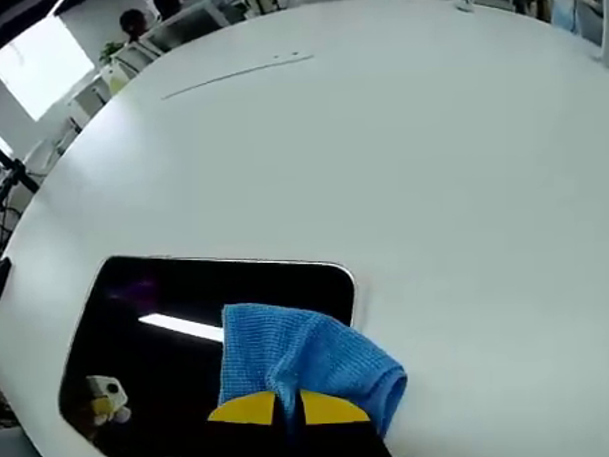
dist the blue cleaning cloth @ (298,358) to the tabletop @ (474,168) (cm):
18
distance camera to the tabletop @ (474,168) (cm):
18
the blue cleaning cloth @ (298,358) depth from viewpoint (cm):
10
the surface at (356,400) to the surface at (48,176) straight line (cm):
90
depth reading for the surface at (503,185) (cm):
17
camera-to-surface at (429,146) distance (cm):
20
the surface at (77,227) distance from lens (cm):
29
depth at the surface at (356,400) (cm):
10
